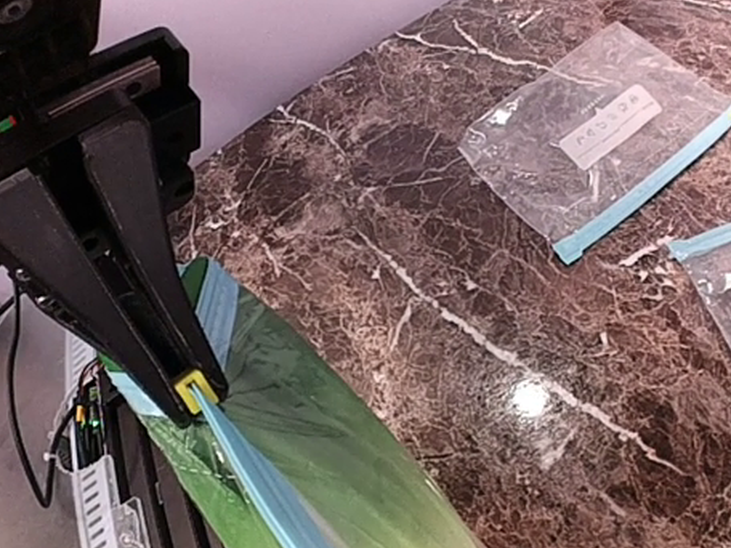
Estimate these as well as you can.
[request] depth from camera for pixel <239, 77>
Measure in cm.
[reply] 59.6
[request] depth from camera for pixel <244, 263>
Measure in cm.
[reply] 45.4
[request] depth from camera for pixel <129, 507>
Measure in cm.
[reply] 34.4
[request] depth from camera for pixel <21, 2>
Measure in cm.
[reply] 7.6
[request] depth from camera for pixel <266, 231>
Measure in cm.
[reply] 46.8
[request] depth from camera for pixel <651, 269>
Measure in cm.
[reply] 29.5
